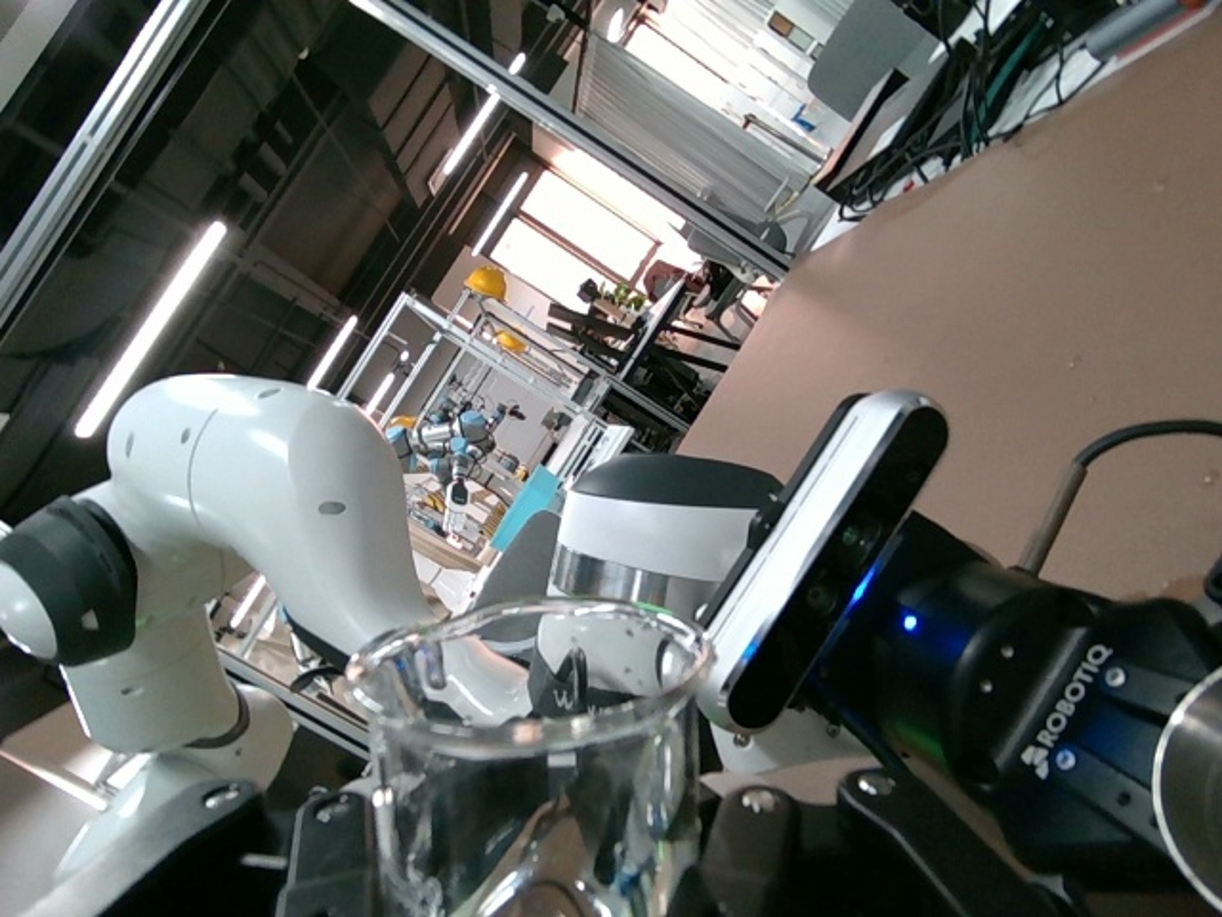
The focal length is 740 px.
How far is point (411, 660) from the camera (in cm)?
12.7
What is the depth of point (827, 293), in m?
1.054
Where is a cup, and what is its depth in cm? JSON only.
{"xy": [531, 726], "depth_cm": 9.8}
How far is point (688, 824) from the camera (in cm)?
10.5
